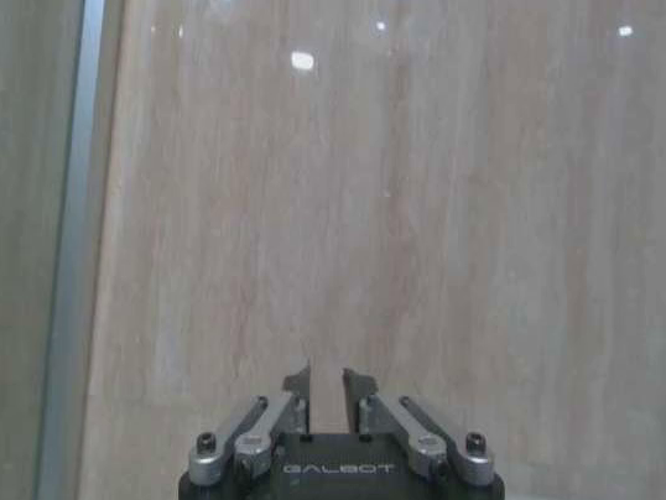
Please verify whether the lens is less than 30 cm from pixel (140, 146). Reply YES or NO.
NO

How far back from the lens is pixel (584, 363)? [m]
0.533 m

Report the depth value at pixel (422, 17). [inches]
20.8 in

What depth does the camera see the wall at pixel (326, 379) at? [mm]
499 mm

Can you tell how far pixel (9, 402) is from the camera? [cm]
41.9 cm

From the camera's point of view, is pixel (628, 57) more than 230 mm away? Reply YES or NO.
YES

